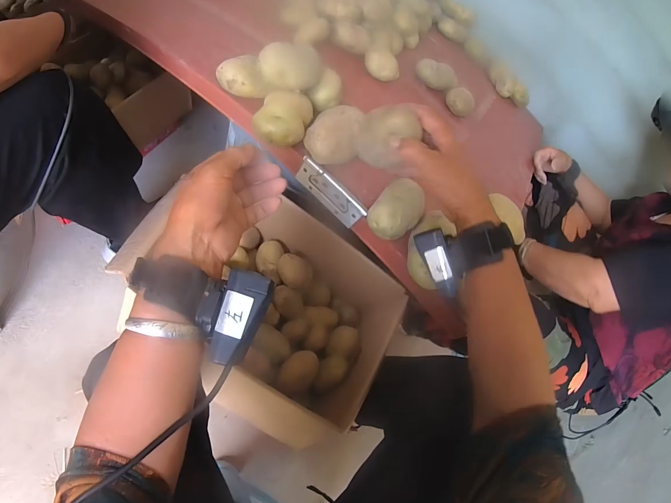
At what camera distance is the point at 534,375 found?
259 millimetres

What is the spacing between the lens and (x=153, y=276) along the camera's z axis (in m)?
0.217

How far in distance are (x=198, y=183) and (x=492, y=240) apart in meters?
0.251

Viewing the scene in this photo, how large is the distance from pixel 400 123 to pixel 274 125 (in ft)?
0.478

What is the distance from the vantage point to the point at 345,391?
1.802ft

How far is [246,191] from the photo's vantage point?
1.065ft

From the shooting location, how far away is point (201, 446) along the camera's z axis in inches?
11.49

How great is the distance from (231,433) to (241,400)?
0.231 meters

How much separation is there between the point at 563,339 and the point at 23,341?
3.498ft

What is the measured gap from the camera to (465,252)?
12.59 inches

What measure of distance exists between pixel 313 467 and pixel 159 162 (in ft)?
2.751

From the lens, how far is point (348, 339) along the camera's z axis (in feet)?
2.147

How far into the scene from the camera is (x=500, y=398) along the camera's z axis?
0.267 meters

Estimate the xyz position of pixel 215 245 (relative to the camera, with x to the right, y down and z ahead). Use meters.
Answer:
(-0.088, -0.005, 0.252)

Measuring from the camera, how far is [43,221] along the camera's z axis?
0.613 meters

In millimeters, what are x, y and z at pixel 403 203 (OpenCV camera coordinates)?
(81, -57, 411)

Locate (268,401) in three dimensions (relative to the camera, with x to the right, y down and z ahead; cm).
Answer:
(-9.4, 22.1, 48.0)
